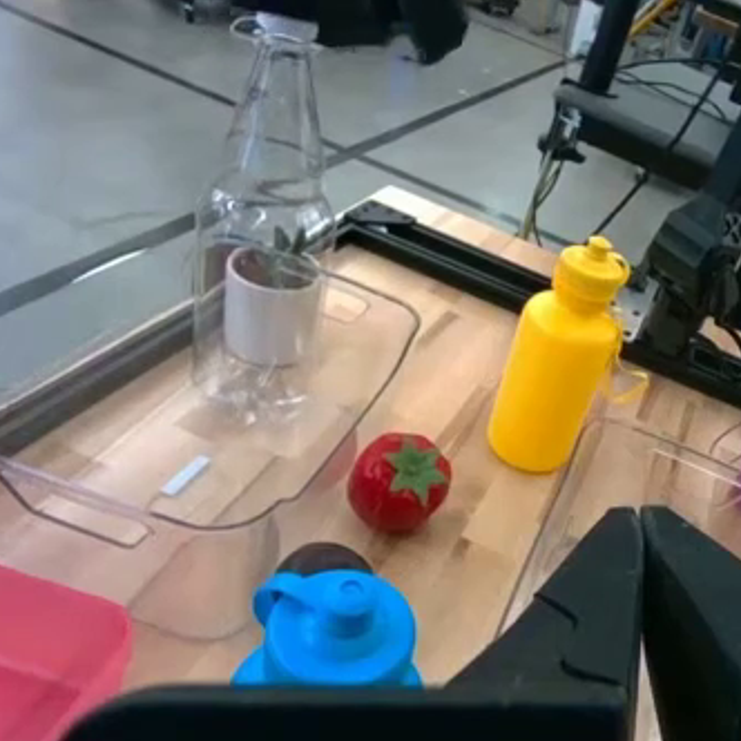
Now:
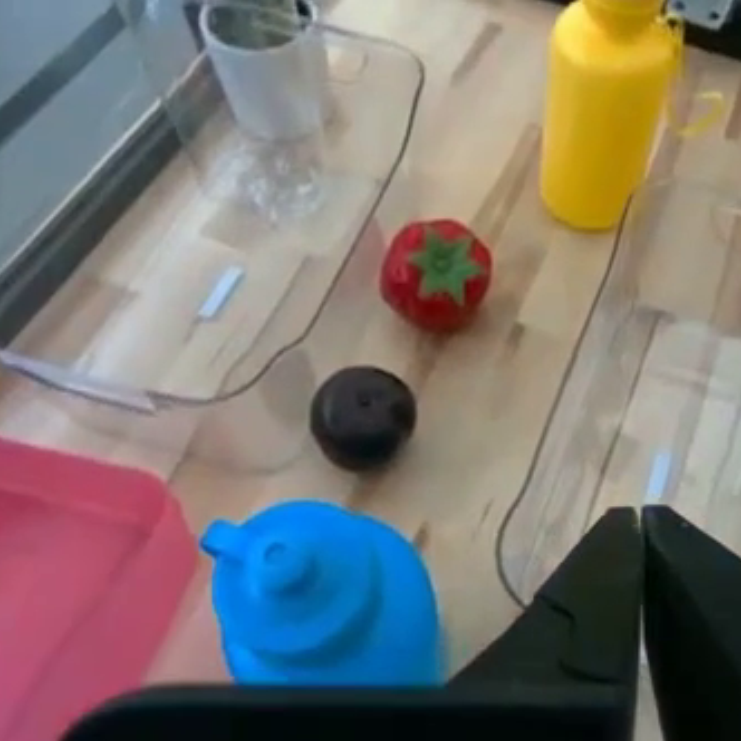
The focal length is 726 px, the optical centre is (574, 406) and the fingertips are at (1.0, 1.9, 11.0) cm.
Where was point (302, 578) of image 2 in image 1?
[363, 617]
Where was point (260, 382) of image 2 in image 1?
[258, 523]
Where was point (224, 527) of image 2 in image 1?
[286, 576]
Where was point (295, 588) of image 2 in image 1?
[353, 629]
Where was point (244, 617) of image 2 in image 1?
[300, 649]
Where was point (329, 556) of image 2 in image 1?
[381, 608]
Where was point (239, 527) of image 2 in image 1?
[303, 574]
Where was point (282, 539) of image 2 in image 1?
[353, 579]
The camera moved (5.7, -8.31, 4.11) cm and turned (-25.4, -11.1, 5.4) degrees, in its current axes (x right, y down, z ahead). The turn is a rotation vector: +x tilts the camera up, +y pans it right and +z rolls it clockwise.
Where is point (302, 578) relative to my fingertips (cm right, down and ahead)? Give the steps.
Match in image 1: (363, 617)
Lens distortion: small
With the camera's turn undone = (363, 617) rotated by (25.4, 11.1, -5.4) degrees = (520, 298)
Shift in y = 298 - 578 = -280 px
Pixels from centre = 298 - 406 = -108 px
Depth = (focal length * move down - pixels from centre * move ahead) / shift = (726 * (-8.31) - (-108) * 4.11) / (-280) = (-6033.06 - (-443.88)) / (-280) = -5589.18 / (-280) = 20.0 cm
Right of the camera = (x - centre x) * depth / focal length = (302 - 574) * 20.0 / 726 = -7.5 cm
Down from the camera = (y - centre y) * depth / focal length = (578 - 406) * 20.0 / 726 = 4.7 cm
From the fingertips = (right, down, depth) - fingertips = (-7.5, 4.7, 20.0) - (1.0, 1.9, 11.0) = (-8.5, 2.8, 9.0) cm
If I closed now, would that point be between the fingertips? no
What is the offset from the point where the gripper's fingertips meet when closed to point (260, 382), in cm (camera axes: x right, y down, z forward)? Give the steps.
Match in image 1: (258, 523)
Lens distortion: small
With the camera's turn undone = (258, 523) rotated by (25.4, 11.1, -5.4) degrees = (408, 219)
Shift in y = 219 - 382 = -163 px
Pixels from centre = 219 - 406 = -187 px
Depth = (focal length * move down - pixels from centre * move ahead) / shift = (726 * (-8.31) - (-187) * 4.11) / (-163) = (-6033.06 - (-768.57)) / (-163) = -5264.49 / (-163) = 32.3 cm
Right of the camera = (x - centre x) * depth / focal length = (260 - 574) * 32.3 / 726 = -14.0 cm
Down from the camera = (y - centre y) * depth / focal length = (382 - 406) * 32.3 / 726 = -1.1 cm
From the fingertips = (right, down, depth) - fingertips = (-14.0, -1.1, 32.3) - (1.0, 1.9, 11.0) = (-15.0, -3.0, 21.3) cm
If I closed now, would that point be between the fingertips? no
